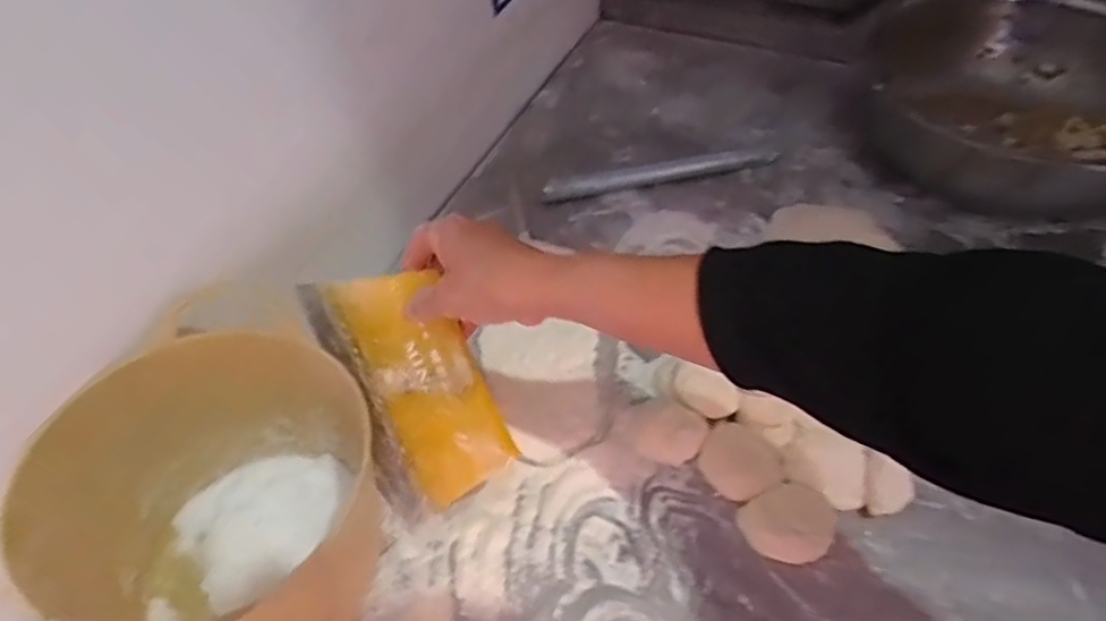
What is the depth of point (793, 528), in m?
0.529
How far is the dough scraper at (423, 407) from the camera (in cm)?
51.1
